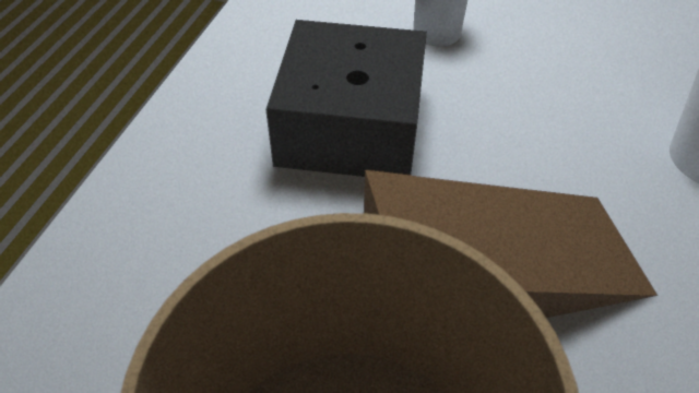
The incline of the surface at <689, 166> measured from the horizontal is 83 deg.
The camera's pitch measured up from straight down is 40 deg.
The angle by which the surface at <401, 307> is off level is 90 deg.
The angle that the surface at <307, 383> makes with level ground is 0 deg.
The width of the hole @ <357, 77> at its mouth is 13 mm.
